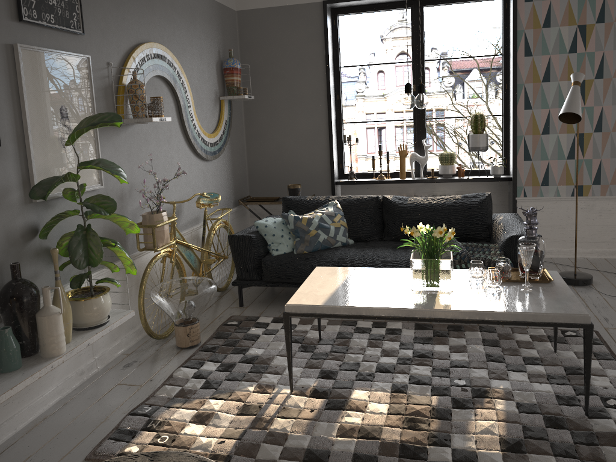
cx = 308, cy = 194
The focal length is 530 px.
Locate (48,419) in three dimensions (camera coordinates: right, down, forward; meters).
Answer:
(-1.32, 1.15, 2.71)

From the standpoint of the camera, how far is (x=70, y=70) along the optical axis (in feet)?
9.96

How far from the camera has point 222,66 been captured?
16.9 ft

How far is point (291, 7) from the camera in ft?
17.9

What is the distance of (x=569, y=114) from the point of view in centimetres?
413

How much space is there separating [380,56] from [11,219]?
3456 centimetres

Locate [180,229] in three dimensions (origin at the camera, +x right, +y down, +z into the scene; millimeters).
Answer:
(-1036, 284, 4334)

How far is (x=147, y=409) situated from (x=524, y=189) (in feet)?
13.1

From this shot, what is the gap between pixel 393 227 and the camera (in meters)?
4.39

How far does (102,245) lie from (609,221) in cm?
450

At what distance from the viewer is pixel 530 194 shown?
5.16 m

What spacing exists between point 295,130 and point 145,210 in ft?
7.30

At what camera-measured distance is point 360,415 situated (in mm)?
2564

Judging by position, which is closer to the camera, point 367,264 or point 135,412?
point 135,412

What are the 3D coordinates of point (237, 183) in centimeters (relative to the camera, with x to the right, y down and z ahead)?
(-73, -11, 557)

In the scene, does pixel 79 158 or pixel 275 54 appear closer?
pixel 79 158

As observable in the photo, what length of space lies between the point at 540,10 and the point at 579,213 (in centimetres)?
194

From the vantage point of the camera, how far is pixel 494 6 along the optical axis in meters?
33.2

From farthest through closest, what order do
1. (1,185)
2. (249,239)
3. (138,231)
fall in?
(249,239) → (138,231) → (1,185)

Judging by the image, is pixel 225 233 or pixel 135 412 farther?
pixel 225 233

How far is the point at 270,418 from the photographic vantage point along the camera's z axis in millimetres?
2566

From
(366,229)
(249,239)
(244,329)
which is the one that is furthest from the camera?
(366,229)

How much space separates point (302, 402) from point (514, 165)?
11.2 feet
